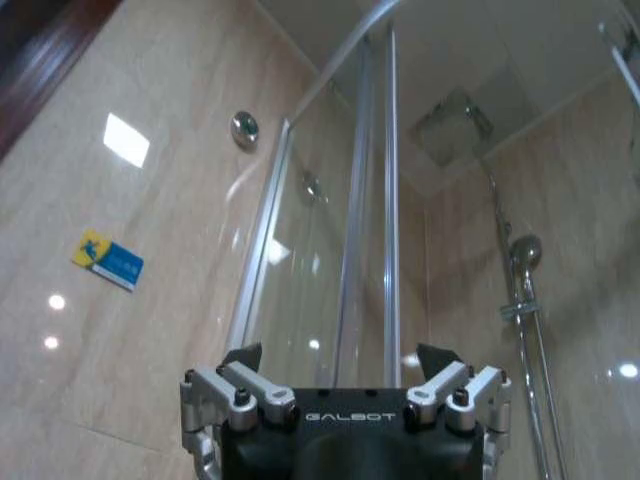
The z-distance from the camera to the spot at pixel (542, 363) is 93.3 cm.
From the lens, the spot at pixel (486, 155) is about 146.3 cm away.
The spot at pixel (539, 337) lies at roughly 97.5 cm from the camera.
